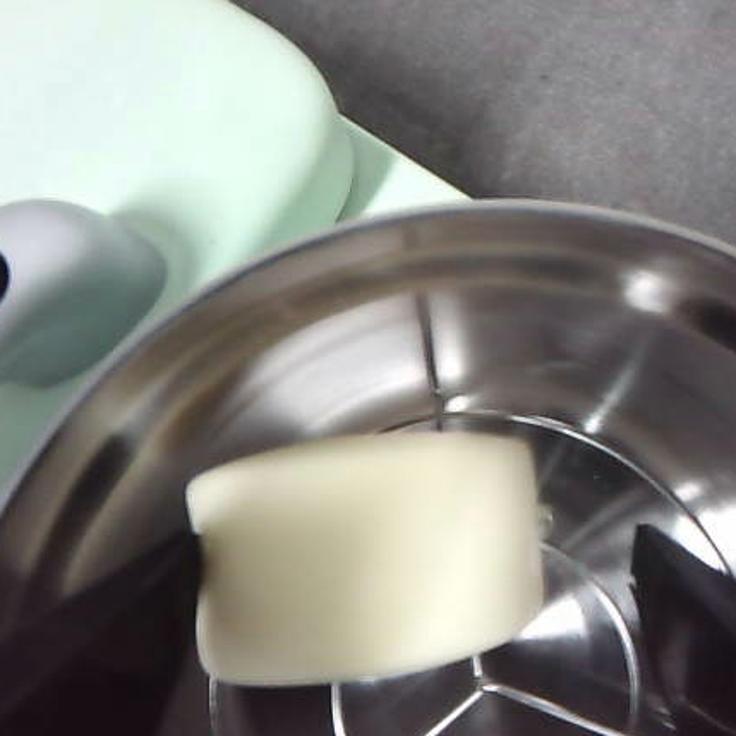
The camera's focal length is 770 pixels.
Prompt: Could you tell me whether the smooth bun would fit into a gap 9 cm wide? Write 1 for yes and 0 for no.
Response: 1

